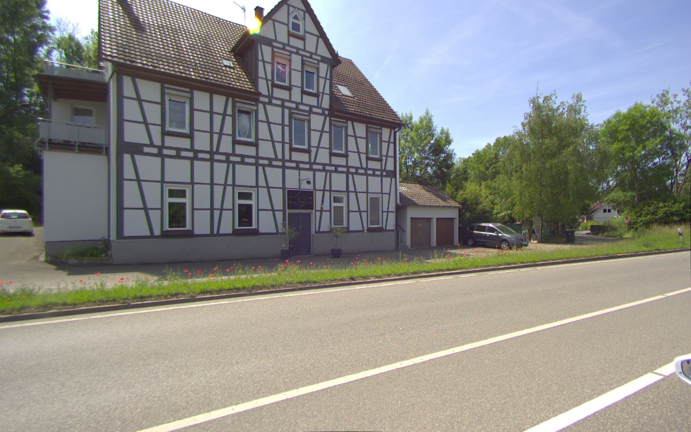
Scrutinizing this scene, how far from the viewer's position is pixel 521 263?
1157cm

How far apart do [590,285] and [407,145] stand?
25.6 metres

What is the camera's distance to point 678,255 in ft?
48.6

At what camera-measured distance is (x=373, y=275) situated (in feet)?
28.1

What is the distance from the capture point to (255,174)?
1833 centimetres

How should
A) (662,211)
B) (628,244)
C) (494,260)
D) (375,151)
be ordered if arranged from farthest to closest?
(662,211) > (375,151) > (628,244) > (494,260)

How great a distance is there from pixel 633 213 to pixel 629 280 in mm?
35877

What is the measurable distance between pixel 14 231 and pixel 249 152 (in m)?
16.9

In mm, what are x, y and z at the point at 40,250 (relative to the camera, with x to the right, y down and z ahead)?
(-14003, 1391, 16152)

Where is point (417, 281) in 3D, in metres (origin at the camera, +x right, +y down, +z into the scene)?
(1.60, 1.39, 8.18)

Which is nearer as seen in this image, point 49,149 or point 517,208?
point 49,149

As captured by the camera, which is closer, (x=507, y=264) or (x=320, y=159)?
(x=507, y=264)

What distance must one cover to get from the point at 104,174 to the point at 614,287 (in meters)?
17.6

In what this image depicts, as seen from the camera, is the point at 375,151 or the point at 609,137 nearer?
the point at 375,151

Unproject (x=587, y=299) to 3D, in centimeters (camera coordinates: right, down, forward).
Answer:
(452, 147, 668)

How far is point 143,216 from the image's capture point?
15.4 meters

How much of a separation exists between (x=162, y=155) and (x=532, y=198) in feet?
96.4

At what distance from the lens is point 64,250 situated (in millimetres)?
14475

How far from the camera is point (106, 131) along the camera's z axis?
1515 centimetres

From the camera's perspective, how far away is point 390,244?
2384cm

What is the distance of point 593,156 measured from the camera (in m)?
31.6

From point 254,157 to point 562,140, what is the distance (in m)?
26.3

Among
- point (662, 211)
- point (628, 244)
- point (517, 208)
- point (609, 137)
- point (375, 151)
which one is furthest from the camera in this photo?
point (609, 137)
